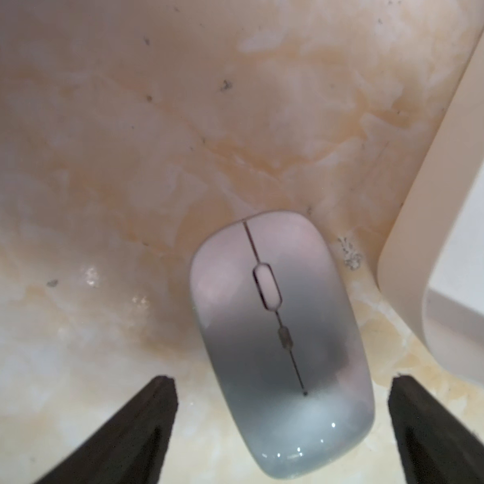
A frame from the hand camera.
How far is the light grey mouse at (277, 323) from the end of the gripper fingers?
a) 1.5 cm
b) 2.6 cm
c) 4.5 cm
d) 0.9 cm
b)
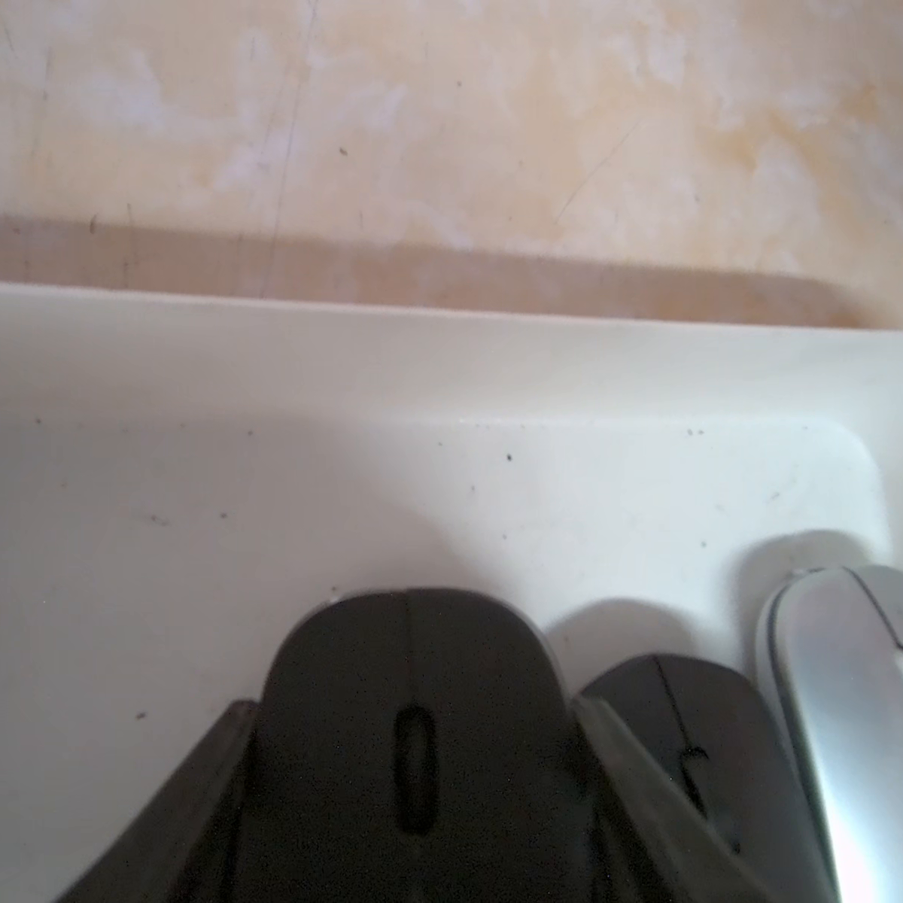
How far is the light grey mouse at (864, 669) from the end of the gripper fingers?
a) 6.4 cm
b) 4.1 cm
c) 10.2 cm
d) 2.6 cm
c)
